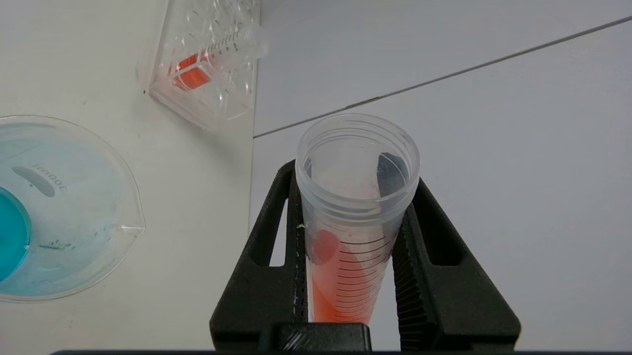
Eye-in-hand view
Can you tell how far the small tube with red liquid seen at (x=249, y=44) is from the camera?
0.305 m.
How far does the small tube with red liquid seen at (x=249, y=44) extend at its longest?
0.101 m.
